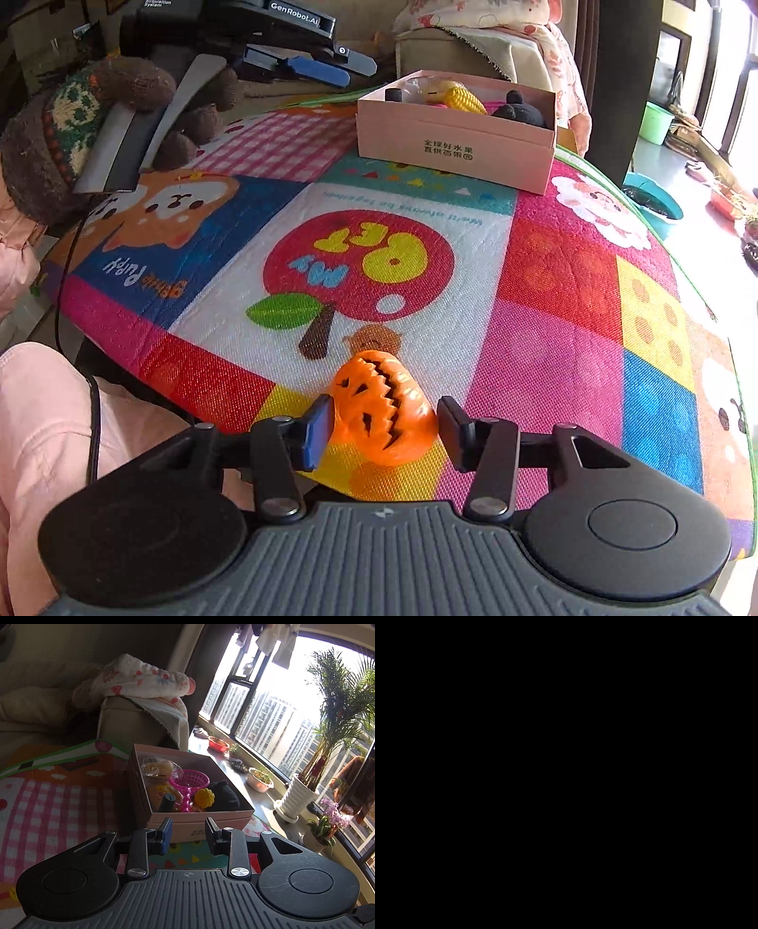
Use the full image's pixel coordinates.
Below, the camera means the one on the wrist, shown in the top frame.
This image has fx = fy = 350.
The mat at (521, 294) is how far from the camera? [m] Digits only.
0.216
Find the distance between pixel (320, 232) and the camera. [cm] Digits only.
26.7
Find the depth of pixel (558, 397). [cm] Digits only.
16.9
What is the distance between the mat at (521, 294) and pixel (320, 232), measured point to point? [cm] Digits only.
15.6
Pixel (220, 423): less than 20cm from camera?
Yes
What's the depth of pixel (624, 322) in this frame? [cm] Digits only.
20.5
